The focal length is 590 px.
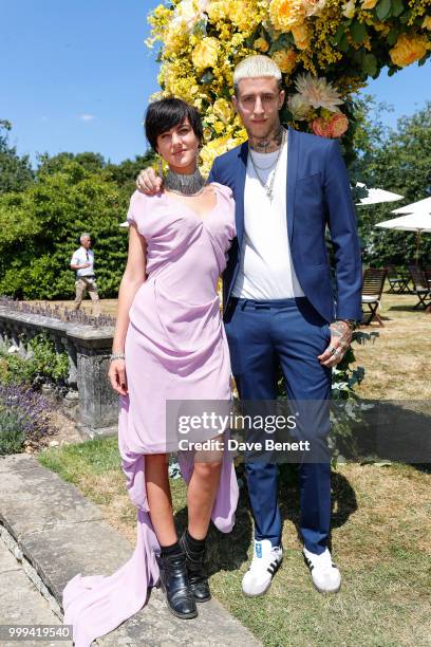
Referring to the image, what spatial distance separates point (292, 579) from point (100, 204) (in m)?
18.9

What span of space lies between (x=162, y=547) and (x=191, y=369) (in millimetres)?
808

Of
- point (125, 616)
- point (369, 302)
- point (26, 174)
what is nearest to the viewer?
point (125, 616)

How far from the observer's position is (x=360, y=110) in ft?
11.0

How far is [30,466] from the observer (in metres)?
4.18

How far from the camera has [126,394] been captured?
2.58m

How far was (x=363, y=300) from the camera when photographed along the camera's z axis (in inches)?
430

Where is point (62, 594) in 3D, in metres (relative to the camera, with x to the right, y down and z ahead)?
(-0.66, 1.18, 2.55)

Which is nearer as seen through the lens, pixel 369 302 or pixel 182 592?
pixel 182 592

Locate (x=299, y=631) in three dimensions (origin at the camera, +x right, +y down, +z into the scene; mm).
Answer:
(339, 1242, 2373)

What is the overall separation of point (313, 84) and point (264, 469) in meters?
1.94

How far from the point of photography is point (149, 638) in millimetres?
2254

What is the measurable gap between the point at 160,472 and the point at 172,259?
915mm

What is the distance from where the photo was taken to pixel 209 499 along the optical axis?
2547 millimetres

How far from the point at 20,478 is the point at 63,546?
109 centimetres

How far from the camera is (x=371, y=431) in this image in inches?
193

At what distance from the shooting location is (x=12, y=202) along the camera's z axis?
2075cm

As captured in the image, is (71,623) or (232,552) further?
(232,552)

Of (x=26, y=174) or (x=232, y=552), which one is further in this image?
(x=26, y=174)

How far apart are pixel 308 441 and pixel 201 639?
3.04 feet

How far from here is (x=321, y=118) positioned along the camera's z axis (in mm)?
3102

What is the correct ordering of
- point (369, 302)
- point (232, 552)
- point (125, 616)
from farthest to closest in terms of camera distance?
point (369, 302) > point (232, 552) > point (125, 616)

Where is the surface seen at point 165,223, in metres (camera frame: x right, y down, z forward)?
(-0.20, -0.40, 2.36)
